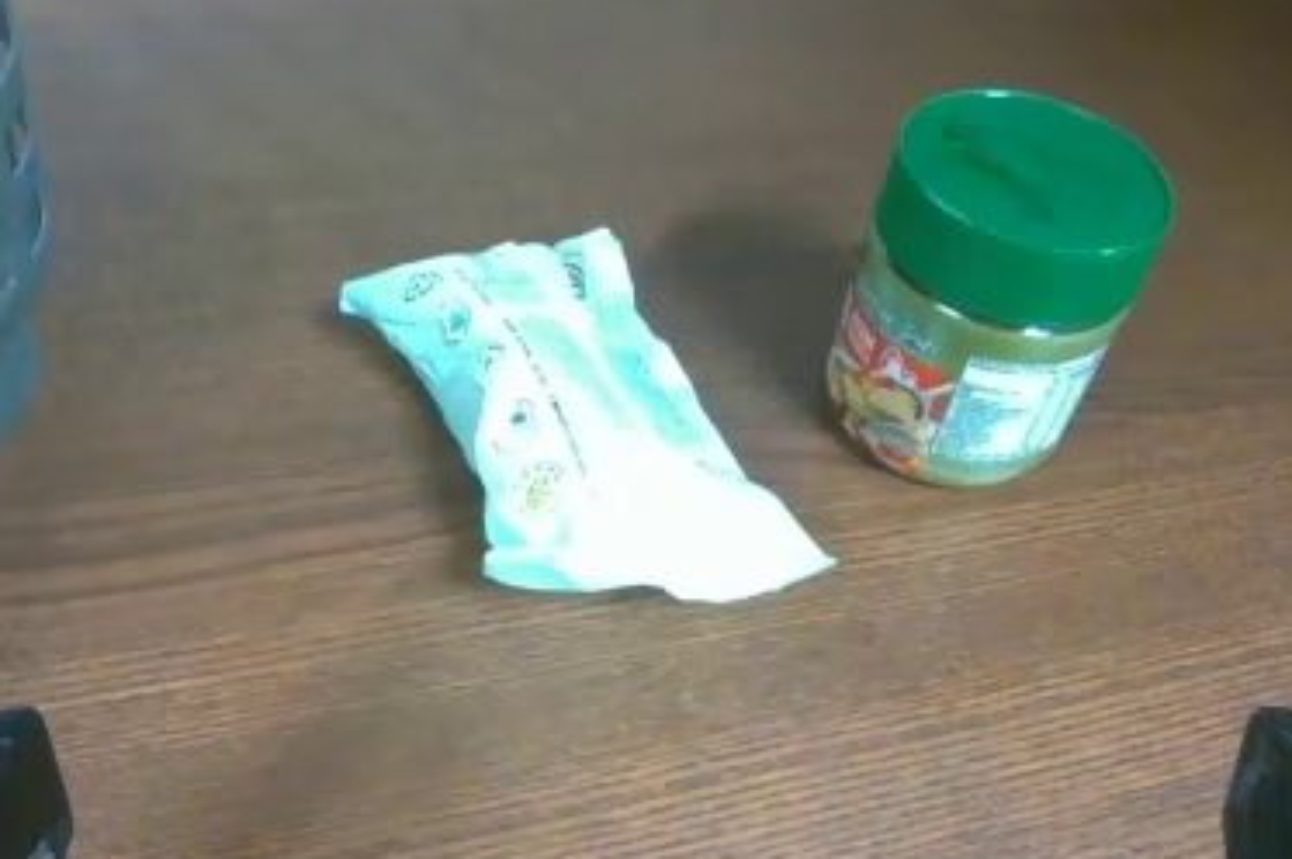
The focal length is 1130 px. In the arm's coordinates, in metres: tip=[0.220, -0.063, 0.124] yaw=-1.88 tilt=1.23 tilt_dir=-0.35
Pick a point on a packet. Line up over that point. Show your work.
Packet: at (632, 503)
Going straight down, the gripper lands: below the image
Gap right in the image ≈ 0.005 m
Gap up in the image ≈ 0.115 m
Image right, in the arm's axes = (cos(yaw), sin(yaw)) = (cos(-1.88), sin(-1.88)) = (-0.304, -0.953)
Image up, in the arm's axes = (-sin(yaw), cos(yaw)) = (0.953, -0.304)
Move = gap right × image right + gap up × image up = 0.005 × (-0.304, -0.953) + 0.115 × (0.953, -0.304) = (0.108, -0.040) m
Target = tip + move = (0.220, -0.063) + (0.108, -0.040) = (0.328, -0.103) m
Length of the move = √(0.108² + (-0.040)²) = 0.115 m
Lined up already (within 0.02 m)? 0.115 ≥ 0.02, so no
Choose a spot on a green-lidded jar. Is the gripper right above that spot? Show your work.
Green-lidded jar: at (1023, 216)
Going straight down, the gripper lands: below the image
Gap right in the image ≈ 0.087 m
Gap up in the image ≈ 0.158 m
Image right, in the arm's axes = (cos(yaw), sin(yaw)) = (cos(-1.88), sin(-1.88)) = (-0.304, -0.953)
Image up, in the arm's axes = (-sin(yaw), cos(yaw)) = (0.953, -0.304)
Move = gap right × image right + gap up × image up = 0.087 × (-0.304, -0.953) + 0.158 × (0.953, -0.304) = (0.124, -0.131) m
Target = tip + move = (0.220, -0.063) + (0.124, -0.131) = (0.344, -0.194) m
Length of the move = √(0.124² + (-0.131)²) = 0.180 m
Lined up (within 0.02 m)? 0.180 ≥ 0.02, so no
